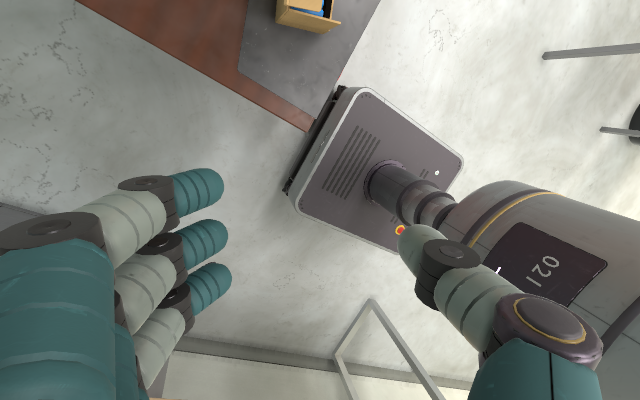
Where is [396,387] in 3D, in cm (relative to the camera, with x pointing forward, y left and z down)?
(198.8, -53.9, 132.0)

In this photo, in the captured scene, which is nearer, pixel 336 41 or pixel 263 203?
pixel 336 41

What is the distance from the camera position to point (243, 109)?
1.155 m

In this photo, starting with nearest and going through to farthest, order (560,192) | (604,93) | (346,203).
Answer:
(346,203)
(604,93)
(560,192)

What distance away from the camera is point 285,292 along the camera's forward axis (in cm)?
156.3

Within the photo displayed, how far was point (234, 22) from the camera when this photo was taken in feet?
1.365

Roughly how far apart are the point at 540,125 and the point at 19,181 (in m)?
2.523

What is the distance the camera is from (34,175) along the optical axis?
1.022 m

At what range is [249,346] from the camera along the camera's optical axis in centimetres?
162.4

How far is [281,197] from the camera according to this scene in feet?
4.425

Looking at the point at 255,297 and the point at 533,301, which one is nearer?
the point at 533,301

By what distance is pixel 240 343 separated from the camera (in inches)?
62.90

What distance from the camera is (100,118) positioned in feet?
3.346

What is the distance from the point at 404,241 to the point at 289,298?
1510mm

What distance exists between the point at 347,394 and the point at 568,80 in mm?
2213

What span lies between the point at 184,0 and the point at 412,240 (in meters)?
0.441

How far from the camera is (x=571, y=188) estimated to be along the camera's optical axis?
2.005 meters

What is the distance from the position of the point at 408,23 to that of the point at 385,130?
0.545m

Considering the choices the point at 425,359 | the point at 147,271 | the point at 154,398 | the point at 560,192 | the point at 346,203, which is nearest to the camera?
the point at 147,271

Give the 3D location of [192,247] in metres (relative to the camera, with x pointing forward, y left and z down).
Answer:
(0.173, 0.078, 0.029)

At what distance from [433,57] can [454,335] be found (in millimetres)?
2031

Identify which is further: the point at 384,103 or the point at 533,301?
the point at 384,103

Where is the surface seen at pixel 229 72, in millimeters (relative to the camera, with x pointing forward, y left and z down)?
(438, 140, -198)
